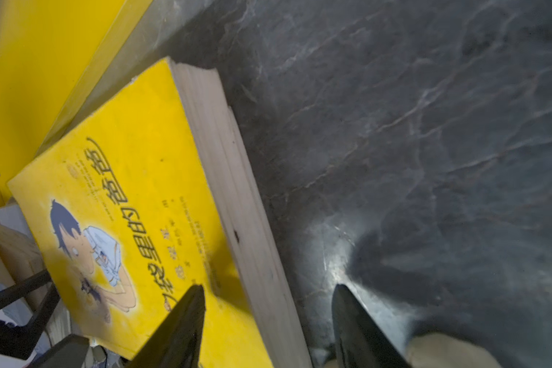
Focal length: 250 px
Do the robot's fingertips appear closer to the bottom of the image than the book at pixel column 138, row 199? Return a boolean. True.
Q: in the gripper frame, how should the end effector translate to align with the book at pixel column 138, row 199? 56 mm left, 23 mm up.
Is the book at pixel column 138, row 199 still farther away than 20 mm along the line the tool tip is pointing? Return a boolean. True
